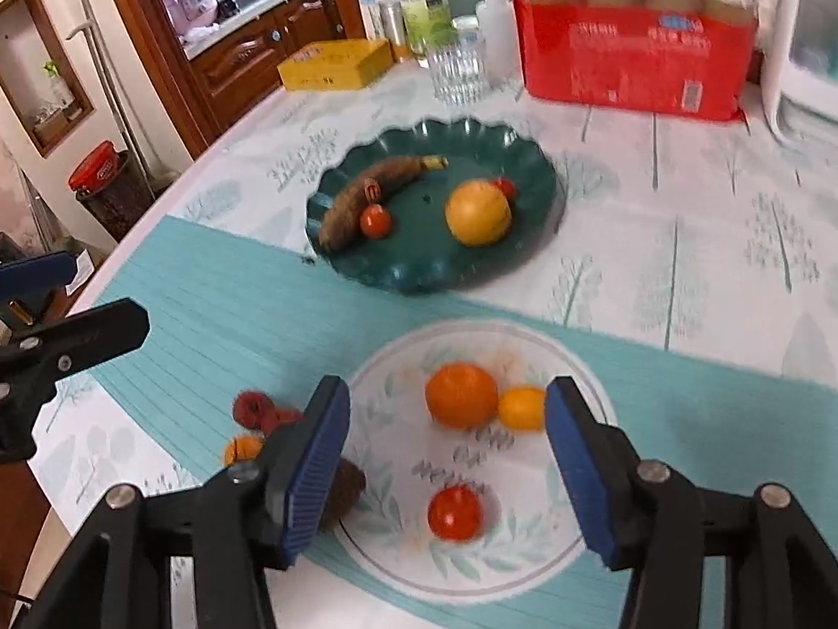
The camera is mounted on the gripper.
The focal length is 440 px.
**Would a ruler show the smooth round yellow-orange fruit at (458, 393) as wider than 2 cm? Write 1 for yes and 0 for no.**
1

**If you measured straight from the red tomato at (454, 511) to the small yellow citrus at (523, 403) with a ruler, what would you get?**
Best guess: 7.9 cm.

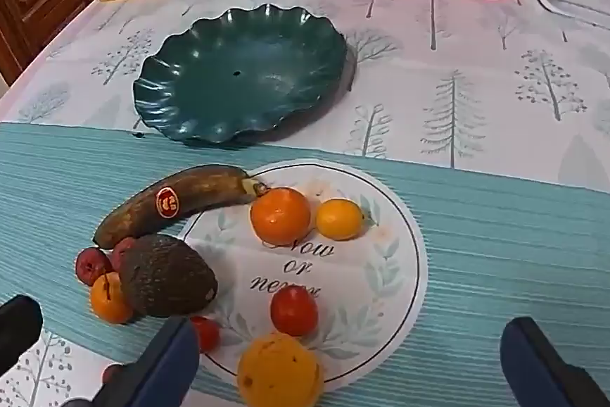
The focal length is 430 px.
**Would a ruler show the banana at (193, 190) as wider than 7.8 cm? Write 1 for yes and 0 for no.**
0

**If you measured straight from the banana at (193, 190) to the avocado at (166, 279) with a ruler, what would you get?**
Best guess: 8.9 cm.

